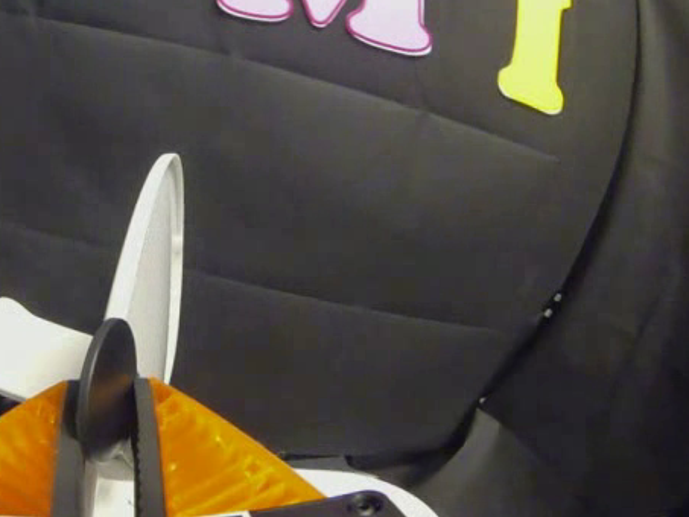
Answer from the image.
Question: Relative to the camera, is point (x=311, y=418) nearer than point (x=396, y=199)? Reply YES or NO.
Answer: NO

Question: Depth estimate for point (x=469, y=47), please. [millimeters]
Answer: 826

Question: Range to point (x=522, y=88), in millimeters?
Answer: 882

Question: How far would I have to move to get from point (x=522, y=88) to point (x=341, y=219) in a straight line, in millimeters?
Answer: 475

